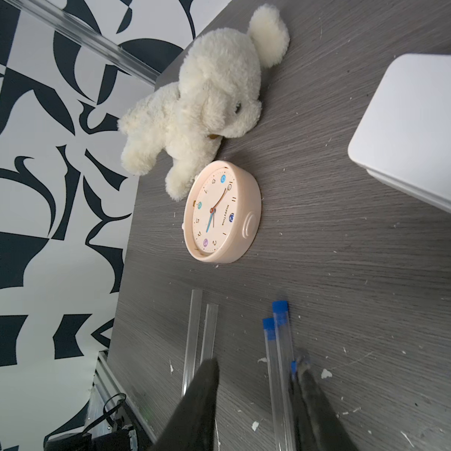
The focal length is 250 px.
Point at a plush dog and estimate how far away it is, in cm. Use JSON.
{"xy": [203, 108], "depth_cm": 27.4}
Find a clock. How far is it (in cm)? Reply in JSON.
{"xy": [223, 205], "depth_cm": 30.8}
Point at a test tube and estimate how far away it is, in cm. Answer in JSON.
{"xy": [268, 323], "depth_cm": 25.0}
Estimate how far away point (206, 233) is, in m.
0.328
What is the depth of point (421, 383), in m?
0.169
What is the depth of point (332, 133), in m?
0.249
